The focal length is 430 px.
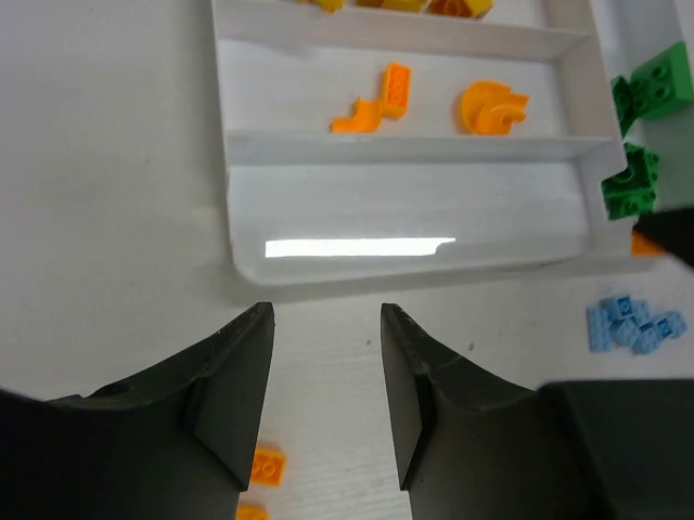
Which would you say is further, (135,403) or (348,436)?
(348,436)

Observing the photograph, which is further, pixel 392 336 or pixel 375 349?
pixel 375 349

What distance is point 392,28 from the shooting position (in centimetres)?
26.9

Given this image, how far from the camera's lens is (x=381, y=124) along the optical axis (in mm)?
276

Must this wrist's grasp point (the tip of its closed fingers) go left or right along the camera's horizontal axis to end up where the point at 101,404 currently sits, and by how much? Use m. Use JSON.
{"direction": "left", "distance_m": 0.030}

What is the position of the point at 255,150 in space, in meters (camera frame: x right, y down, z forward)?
(-0.052, -0.065, 0.235)

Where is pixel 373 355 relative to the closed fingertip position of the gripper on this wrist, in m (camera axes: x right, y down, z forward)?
(0.020, 0.037, 0.105)

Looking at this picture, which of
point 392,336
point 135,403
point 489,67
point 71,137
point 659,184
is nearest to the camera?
point 135,403

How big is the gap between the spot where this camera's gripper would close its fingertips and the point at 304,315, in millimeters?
99

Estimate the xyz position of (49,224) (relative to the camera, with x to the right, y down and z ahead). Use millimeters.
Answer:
(-153, -21, 214)

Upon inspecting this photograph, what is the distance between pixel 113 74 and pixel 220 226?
0.341 ft

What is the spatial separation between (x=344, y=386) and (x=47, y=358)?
0.15 m

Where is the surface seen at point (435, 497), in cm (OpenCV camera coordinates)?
(1.5, 4.0, 7.3)

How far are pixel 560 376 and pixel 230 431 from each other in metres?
0.27

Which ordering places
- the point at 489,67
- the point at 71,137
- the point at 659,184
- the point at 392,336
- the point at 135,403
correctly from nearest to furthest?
1. the point at 135,403
2. the point at 392,336
3. the point at 71,137
4. the point at 489,67
5. the point at 659,184

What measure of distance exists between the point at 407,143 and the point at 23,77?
211 millimetres

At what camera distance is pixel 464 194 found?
287 millimetres

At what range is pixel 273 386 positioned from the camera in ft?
0.77

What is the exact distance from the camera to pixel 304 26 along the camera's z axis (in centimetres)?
25.6

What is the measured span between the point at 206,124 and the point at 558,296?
0.858 feet

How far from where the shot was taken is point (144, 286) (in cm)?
22.3

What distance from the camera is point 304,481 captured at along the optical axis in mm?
231

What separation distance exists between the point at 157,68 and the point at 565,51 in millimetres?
287

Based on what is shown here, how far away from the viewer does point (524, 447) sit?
0.04 metres

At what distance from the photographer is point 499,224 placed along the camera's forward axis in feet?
0.96

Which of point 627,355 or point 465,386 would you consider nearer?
point 465,386

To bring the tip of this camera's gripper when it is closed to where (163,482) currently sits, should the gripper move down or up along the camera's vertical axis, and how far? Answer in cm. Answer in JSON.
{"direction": "down", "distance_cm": 1.7}
